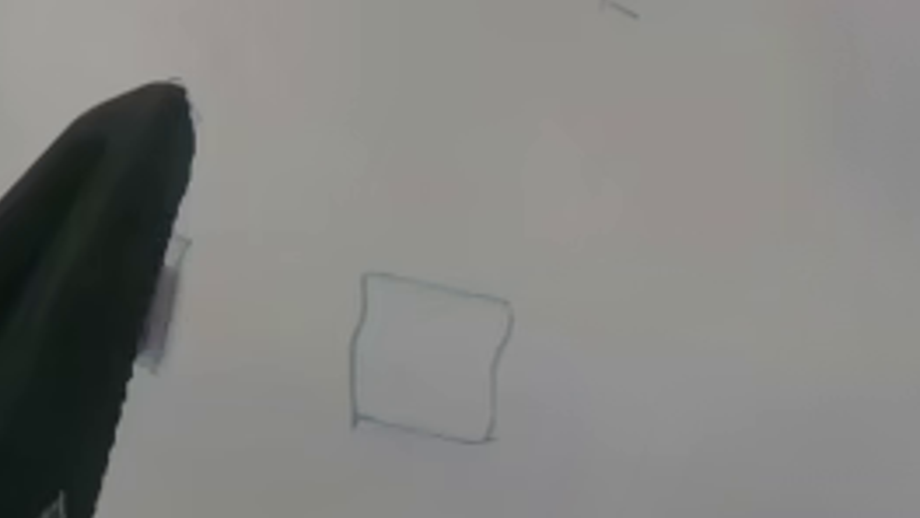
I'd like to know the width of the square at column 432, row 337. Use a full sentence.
Edge to edge, the square at column 432, row 337 spans 4.8 cm.
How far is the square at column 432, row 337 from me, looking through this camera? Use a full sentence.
The distance between the lens and the square at column 432, row 337 is 37.4 cm.
